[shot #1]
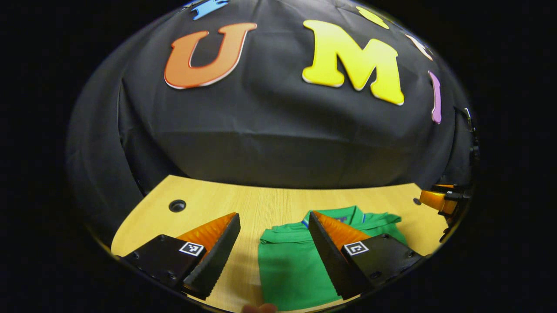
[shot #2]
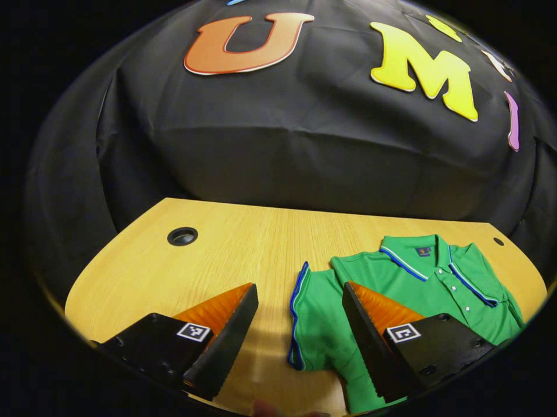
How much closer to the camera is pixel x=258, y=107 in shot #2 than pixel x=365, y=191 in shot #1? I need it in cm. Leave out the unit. 9.1
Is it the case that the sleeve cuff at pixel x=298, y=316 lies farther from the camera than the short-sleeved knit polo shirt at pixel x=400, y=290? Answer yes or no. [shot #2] No.
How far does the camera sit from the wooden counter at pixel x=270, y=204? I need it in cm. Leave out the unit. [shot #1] 34.6
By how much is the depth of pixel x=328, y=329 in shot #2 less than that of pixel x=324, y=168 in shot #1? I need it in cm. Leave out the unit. 25.5
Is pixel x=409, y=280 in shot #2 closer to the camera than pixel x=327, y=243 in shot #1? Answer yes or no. No.
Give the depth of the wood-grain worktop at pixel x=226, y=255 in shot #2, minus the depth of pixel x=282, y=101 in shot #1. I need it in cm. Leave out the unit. -6.2
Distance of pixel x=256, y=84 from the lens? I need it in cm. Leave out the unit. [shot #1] 29.0
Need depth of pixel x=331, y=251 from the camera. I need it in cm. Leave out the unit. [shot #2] 26.8
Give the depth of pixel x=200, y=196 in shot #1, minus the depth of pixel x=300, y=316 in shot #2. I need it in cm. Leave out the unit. 18.2
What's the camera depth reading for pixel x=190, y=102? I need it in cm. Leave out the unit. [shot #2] 30.5
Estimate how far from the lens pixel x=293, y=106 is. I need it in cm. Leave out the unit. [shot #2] 30.3
